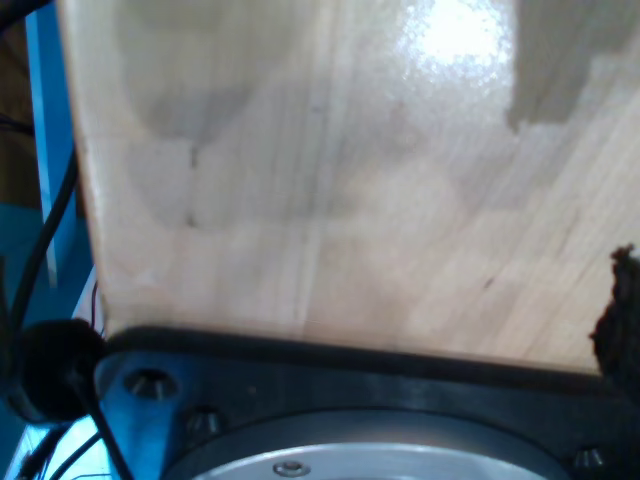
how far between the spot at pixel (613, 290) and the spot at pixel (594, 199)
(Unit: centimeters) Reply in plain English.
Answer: Straight-line distance, the spot at pixel (613, 290) to the spot at pixel (594, 199): 2.7 centimetres.
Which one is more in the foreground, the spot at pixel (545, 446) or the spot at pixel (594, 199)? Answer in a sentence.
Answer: Checking the spot at pixel (545, 446) against the spot at pixel (594, 199), the one with less depth is the spot at pixel (594, 199).
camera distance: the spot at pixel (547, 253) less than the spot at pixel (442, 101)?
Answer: no
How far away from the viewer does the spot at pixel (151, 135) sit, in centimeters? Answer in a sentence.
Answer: The estimated depth of the spot at pixel (151, 135) from the camera is 10.3 centimetres.
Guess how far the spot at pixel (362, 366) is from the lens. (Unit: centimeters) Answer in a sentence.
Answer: From the viewpoint of this photo, the spot at pixel (362, 366) is 13.9 centimetres away.
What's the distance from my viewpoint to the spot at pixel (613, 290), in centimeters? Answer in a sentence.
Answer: The z-distance from the camera to the spot at pixel (613, 290) is 12.8 centimetres.
